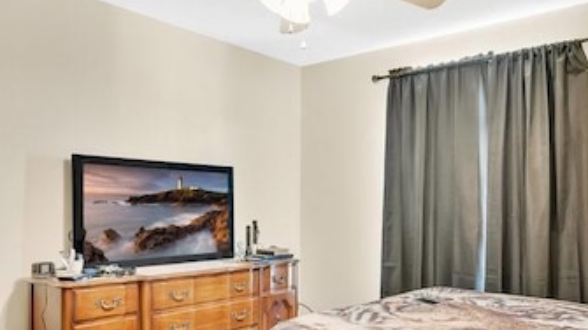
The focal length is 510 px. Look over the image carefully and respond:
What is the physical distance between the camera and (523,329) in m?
2.14

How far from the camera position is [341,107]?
4.50 m

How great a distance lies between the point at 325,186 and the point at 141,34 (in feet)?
6.24

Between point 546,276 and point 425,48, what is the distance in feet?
6.37

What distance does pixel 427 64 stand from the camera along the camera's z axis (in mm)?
3952

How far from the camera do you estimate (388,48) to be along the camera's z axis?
4.20 meters

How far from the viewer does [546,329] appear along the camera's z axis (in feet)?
6.96

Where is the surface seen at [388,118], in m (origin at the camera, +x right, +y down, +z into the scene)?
(0.78, -0.37, 4.08)

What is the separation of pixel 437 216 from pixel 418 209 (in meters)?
0.16

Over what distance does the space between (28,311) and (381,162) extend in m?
2.67

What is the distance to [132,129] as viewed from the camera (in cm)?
362

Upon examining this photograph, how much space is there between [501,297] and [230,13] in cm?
252

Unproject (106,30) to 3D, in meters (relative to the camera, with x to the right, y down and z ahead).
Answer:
(-1.18, -0.85, 3.52)

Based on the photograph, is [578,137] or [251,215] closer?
[578,137]

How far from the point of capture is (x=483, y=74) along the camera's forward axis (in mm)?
3592

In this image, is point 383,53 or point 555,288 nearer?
point 555,288

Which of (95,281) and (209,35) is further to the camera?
(209,35)

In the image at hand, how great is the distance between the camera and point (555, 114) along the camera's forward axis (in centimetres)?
319

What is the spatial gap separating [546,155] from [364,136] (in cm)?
155

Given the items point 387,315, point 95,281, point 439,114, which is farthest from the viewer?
point 439,114

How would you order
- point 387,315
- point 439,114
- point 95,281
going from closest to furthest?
point 387,315, point 95,281, point 439,114

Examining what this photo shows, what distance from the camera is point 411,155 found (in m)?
3.92

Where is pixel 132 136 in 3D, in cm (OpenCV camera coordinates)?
(-107, -18, 362)
